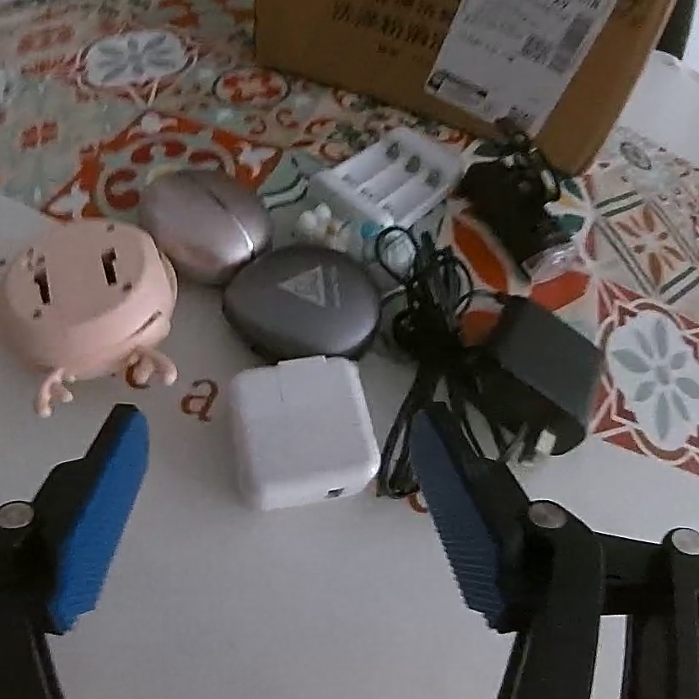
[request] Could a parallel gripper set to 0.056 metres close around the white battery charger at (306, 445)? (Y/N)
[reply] Y
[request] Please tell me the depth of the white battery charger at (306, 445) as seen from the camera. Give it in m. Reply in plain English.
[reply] 0.153 metres from the camera.
